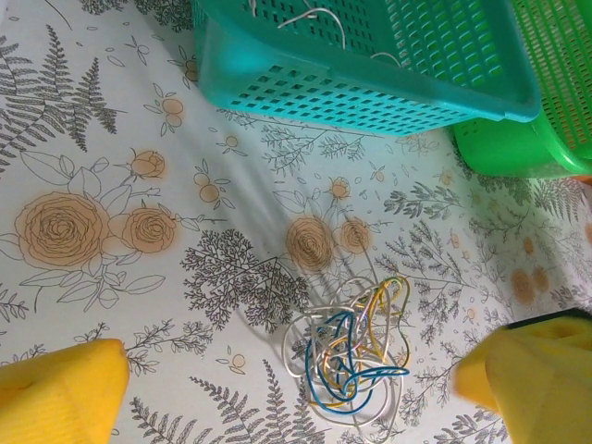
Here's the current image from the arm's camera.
The lateral move that lines the hand up with the green basket at (549, 147) is 20 cm to the right.
With respect to the gripper tips, the lateral displacement of the teal basket at (465, 69) is 14 cm to the right.
The remaining forward travel before the fingers are even with the teal basket at (465, 69) is 26 cm.
The approach-axis offset between the TCP and the green basket at (549, 147) is 21 cm.
